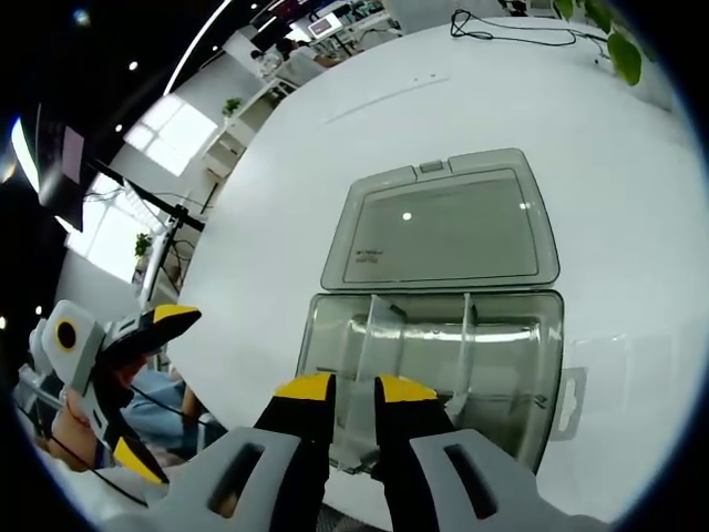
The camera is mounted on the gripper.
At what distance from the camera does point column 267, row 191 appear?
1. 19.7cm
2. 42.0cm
2.
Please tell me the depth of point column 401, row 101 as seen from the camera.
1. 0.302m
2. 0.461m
1.
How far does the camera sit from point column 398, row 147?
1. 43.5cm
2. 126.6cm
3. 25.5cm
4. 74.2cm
3.
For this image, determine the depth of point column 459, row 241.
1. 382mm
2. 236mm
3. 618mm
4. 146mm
4.
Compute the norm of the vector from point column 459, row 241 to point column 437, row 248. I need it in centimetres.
1.6cm
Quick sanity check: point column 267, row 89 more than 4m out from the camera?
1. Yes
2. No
2.
